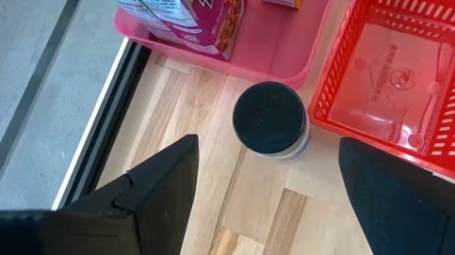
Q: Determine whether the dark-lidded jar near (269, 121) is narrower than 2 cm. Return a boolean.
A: false
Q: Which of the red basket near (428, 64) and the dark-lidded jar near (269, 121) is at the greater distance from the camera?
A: red basket
